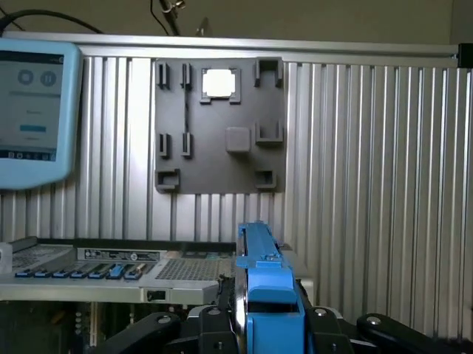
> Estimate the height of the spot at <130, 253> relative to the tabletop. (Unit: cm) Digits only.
1.6
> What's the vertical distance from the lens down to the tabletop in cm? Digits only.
47.1
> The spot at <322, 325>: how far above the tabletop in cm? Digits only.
38.2
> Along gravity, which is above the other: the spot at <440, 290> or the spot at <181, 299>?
spot at <181, 299>
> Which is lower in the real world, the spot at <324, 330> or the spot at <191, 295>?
spot at <191, 295>
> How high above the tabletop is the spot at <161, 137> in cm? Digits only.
1.7
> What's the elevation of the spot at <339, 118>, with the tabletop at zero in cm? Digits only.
0.0
